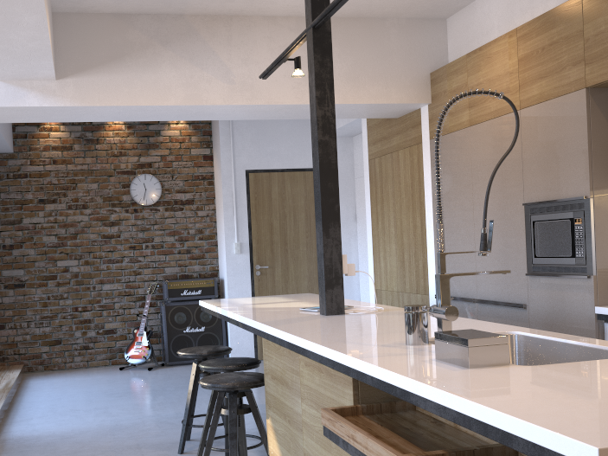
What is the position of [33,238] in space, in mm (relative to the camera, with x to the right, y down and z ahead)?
(-2986, 112, 8298)

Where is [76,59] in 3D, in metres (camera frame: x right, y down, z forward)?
(-1.50, -1.11, 5.04)

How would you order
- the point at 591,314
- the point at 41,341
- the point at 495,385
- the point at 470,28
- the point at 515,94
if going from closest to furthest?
the point at 495,385 < the point at 591,314 < the point at 515,94 < the point at 470,28 < the point at 41,341

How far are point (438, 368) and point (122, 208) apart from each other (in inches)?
274

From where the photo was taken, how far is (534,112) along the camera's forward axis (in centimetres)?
451

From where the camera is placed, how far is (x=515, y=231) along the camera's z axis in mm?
4722

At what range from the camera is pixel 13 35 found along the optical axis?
3937 millimetres

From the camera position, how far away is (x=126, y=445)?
16.2 feet

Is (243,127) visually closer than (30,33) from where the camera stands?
No

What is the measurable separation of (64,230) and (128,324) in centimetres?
128

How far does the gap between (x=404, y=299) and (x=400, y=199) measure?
821 mm

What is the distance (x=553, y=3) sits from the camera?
15.0 feet

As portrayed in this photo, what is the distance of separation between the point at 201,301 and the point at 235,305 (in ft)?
1.97

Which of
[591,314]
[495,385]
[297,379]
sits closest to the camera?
[495,385]

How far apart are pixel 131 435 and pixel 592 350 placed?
3.62 metres

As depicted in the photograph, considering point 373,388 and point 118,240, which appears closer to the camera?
point 373,388

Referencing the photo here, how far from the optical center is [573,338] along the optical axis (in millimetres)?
2568

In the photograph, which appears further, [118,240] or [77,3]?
[118,240]

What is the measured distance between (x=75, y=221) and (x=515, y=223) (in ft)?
17.5

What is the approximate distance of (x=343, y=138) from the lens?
888cm

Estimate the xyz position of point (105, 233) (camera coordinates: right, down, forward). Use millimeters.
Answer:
(-2240, 57, 8522)

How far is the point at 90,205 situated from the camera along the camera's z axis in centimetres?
849

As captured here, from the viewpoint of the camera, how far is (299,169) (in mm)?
8717
